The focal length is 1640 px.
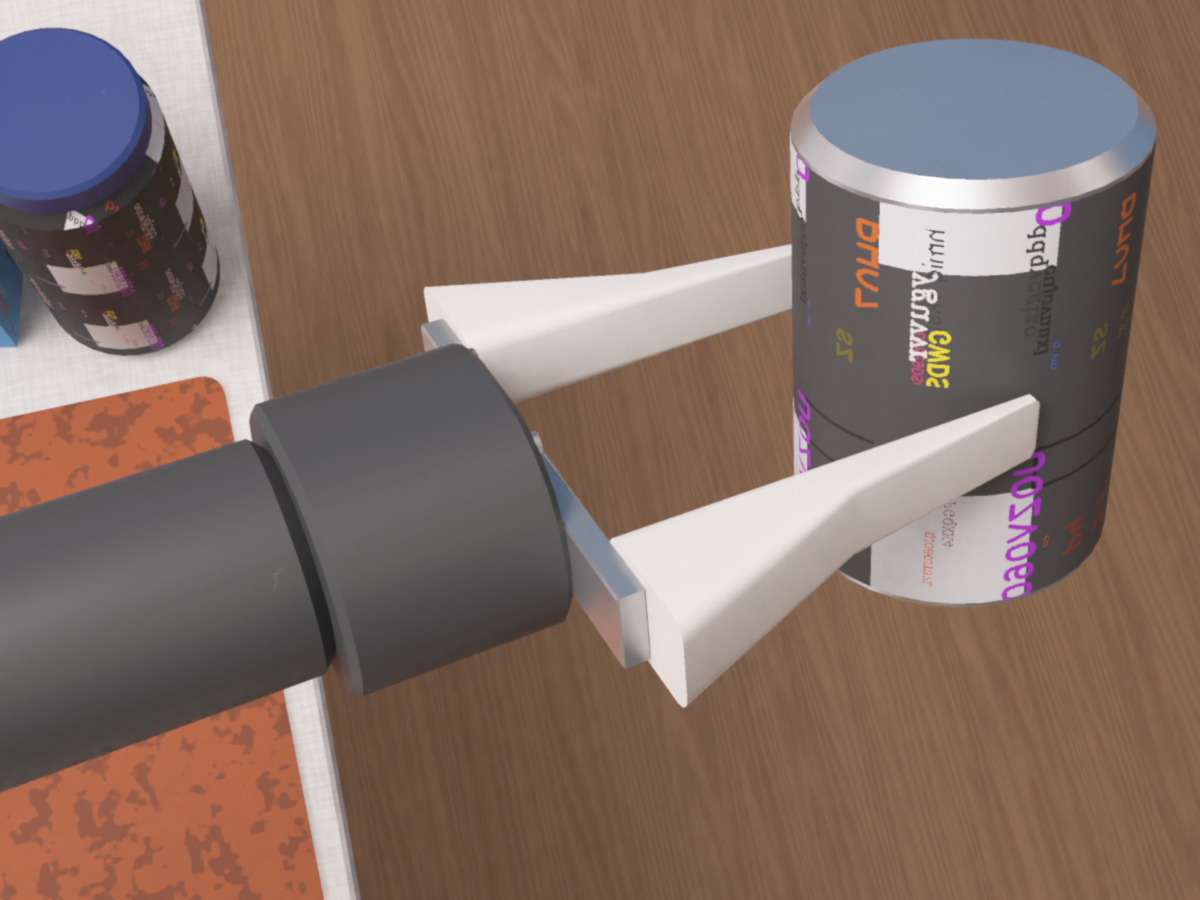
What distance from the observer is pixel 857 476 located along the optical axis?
0.317m

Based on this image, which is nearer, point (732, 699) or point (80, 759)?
point (80, 759)

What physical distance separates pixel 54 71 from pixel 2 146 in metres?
0.034

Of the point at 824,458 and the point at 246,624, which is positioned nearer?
the point at 246,624

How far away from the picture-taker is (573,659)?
152.9cm

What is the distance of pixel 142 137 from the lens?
1.942 feet

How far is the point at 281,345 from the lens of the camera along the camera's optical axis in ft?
5.291

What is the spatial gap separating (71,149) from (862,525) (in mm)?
376

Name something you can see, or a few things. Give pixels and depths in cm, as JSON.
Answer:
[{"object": "can", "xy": [969, 292], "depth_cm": 32.3}]

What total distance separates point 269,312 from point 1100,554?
2.772ft

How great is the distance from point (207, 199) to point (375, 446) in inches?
18.51

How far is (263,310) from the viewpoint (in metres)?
1.623

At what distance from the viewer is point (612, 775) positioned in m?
1.497

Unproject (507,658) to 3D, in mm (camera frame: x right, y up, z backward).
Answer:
(-86, -194, -1526)

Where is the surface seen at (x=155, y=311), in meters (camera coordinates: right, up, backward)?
(-0.184, 0.057, -0.681)

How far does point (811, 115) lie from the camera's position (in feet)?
1.115

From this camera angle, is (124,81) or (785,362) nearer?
(124,81)

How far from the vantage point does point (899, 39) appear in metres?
1.758
